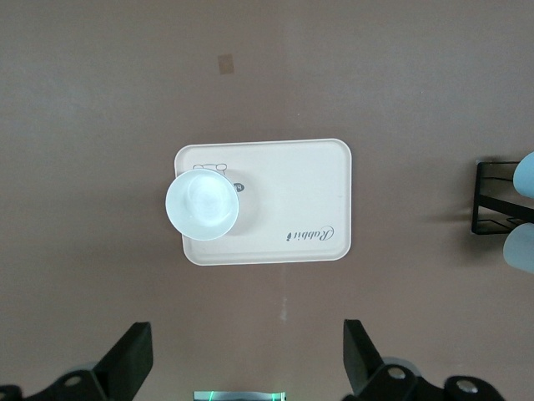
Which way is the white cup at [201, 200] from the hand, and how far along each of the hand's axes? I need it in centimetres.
10.9 left, 3.2 up, 40.6 forward
